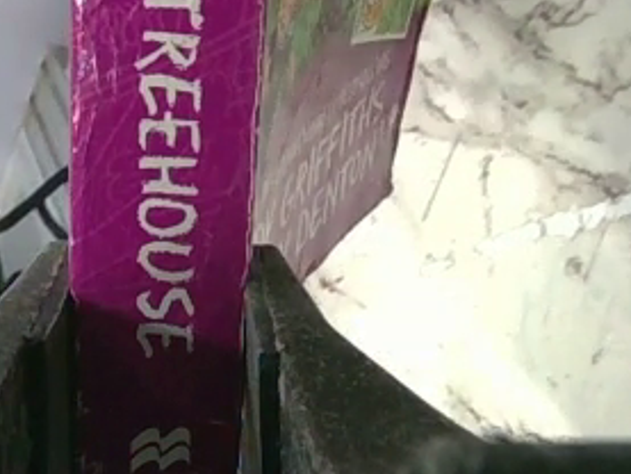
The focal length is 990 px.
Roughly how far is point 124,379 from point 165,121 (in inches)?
1.22

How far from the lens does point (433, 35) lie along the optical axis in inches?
13.65

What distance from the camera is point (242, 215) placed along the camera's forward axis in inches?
4.43

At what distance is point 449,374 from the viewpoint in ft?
1.050

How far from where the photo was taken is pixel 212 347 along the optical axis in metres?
0.099

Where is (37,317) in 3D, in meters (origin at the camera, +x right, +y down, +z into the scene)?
(-0.030, 0.009, 0.105)

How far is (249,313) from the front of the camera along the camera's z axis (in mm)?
116

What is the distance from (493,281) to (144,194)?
0.695ft

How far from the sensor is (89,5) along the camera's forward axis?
0.101m

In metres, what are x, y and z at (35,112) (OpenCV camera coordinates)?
(-0.210, -0.092, 0.715)

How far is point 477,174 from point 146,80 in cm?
22.6

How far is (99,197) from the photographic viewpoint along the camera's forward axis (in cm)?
10.9

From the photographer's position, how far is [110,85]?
105mm

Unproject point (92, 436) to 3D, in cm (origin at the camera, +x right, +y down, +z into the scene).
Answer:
(-1.8, 1.5, 7.7)

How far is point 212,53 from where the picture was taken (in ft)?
0.346
